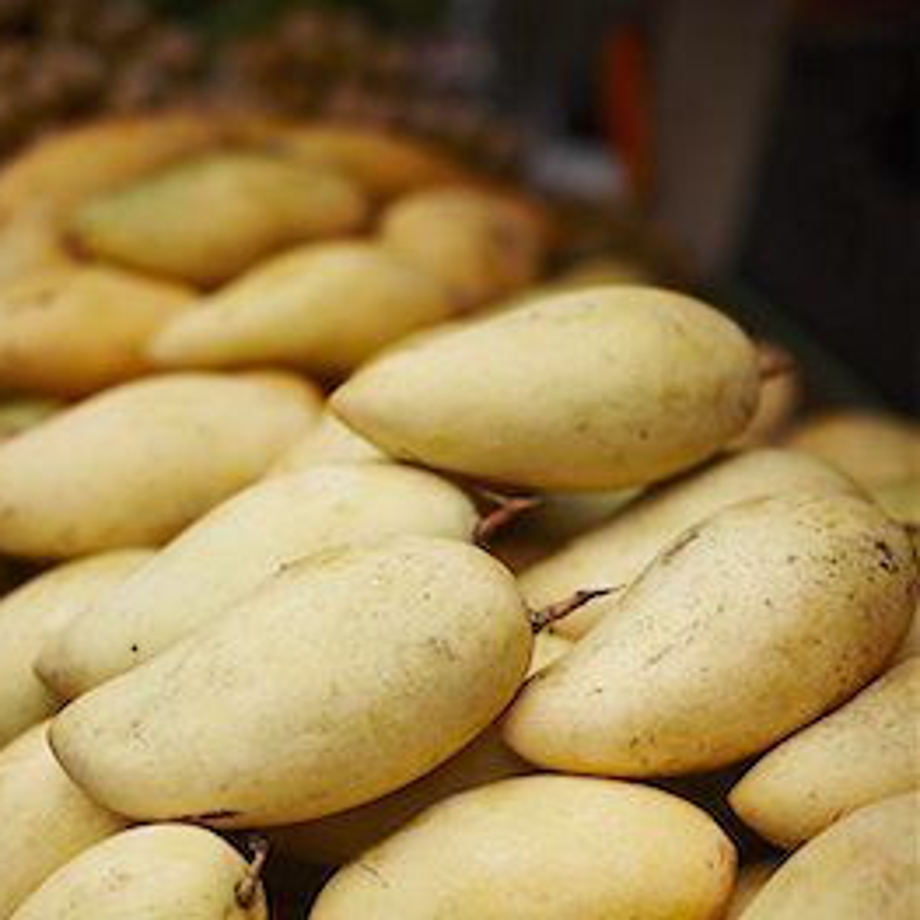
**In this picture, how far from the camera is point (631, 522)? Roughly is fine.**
approximately 894 mm

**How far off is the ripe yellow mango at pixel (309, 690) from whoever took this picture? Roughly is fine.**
approximately 778 mm

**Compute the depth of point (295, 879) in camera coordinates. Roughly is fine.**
approximately 844 mm

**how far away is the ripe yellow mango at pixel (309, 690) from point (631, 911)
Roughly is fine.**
approximately 108 mm

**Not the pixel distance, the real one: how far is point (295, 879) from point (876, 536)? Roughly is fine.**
approximately 201 mm

